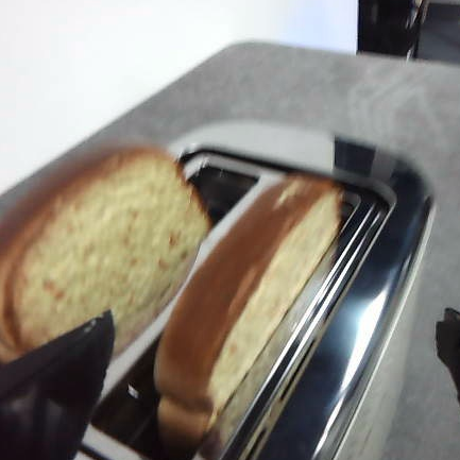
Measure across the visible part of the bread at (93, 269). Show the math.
True size ≈ 6.5 cm
Edge pixels: (23, 199), (147, 323)
Size in pixels = √((147 − 23)² + (323 − 199)²) = 175 px
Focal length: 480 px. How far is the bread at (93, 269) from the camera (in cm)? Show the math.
Depth = focal length × true size / size in pixels = 480 × 6.5 / 175 = 17.8 cm
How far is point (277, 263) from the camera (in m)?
0.15
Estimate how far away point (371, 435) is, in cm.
23.8
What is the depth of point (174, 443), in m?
0.15
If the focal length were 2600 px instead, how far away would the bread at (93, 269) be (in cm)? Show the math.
Depth = focal length × true size / size in pixels = 2600 × 6.5 / 175 = 96.6 cm
